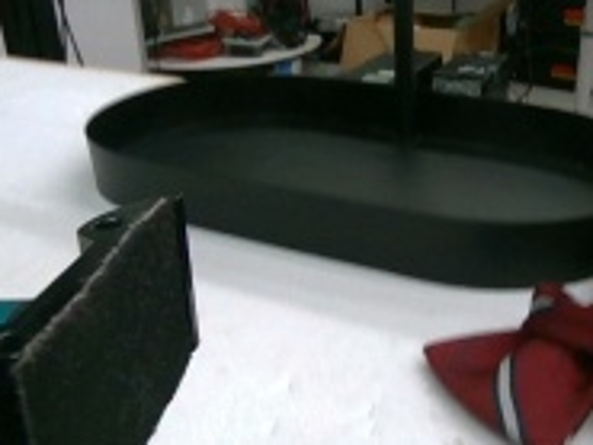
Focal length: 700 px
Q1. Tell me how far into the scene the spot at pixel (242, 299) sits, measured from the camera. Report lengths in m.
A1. 0.270 m

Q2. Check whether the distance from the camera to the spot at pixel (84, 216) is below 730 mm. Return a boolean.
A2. true

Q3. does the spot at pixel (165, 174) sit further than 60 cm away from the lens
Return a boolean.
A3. false

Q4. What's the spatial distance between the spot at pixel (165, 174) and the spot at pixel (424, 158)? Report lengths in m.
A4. 0.146 m

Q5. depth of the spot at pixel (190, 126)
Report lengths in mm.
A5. 454 mm

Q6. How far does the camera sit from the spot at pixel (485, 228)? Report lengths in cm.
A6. 24.8 cm

